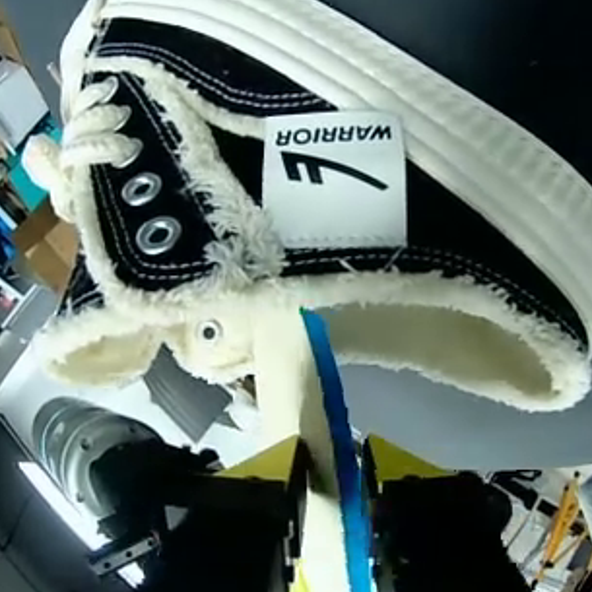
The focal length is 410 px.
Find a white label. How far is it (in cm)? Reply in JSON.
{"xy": [334, 165], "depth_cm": 9.0}
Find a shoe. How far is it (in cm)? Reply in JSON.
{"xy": [468, 270], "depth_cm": 8.9}
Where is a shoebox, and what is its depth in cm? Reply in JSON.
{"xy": [47, 241], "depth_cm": 158.4}
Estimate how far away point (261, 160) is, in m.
0.097
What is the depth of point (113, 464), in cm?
22.4
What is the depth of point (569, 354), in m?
0.090
